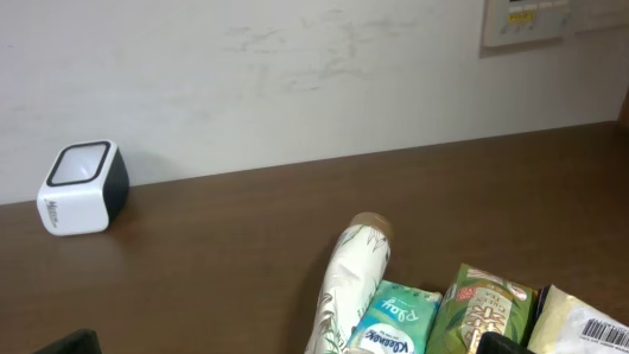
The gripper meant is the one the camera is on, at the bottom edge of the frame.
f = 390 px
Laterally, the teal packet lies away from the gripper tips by 0.072 meters right.
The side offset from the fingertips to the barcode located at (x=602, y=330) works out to 0.179 meters right.
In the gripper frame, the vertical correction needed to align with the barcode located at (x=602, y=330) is 0.081 meters down.
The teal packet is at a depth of 0.268 meters.
